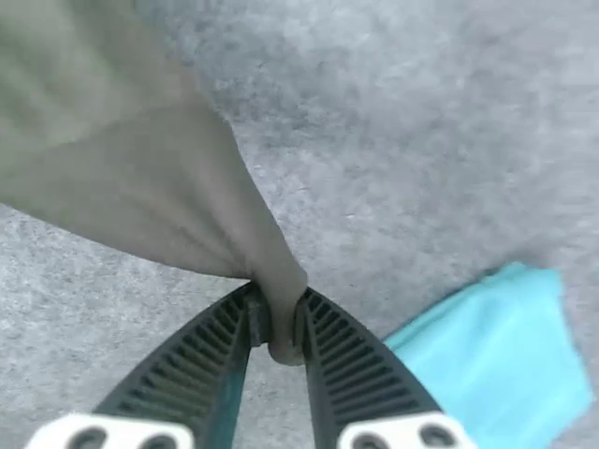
- Check whether the distance from the camera to the teal shirt @ (496, 354) exceeds 60 cm.
1) No 2) Yes
- 1
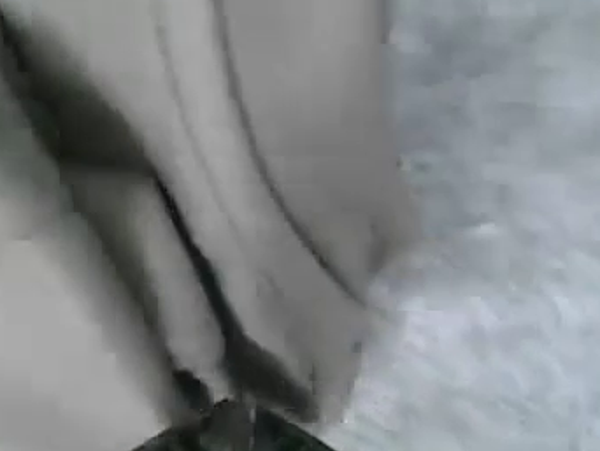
- Check whether the distance from the camera to the spot at pixel (300, 295) exceeds 9 cm.
1) No 2) Yes
- 2
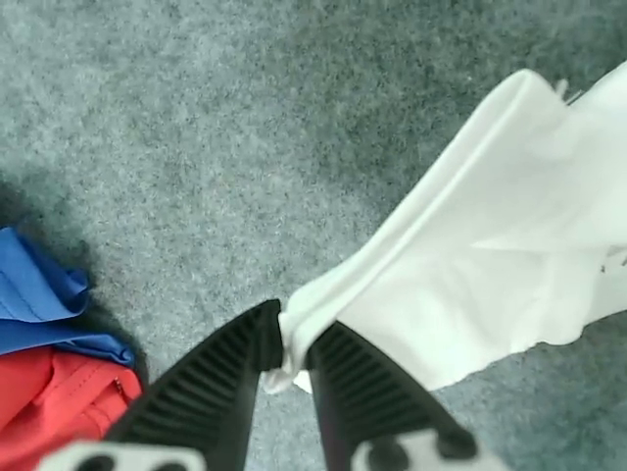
- Check whether the distance from the camera to the red cloth @ (44, 401) exceeds 42 cm.
1) No 2) Yes
- 1
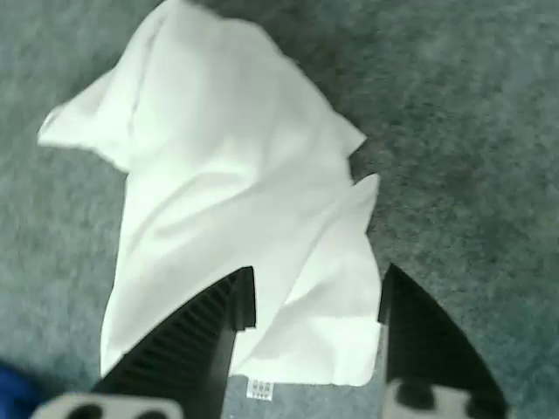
- Check whether the distance from the camera to the white shirt @ (237, 175) exceeds 9 cm.
1) No 2) Yes
- 2
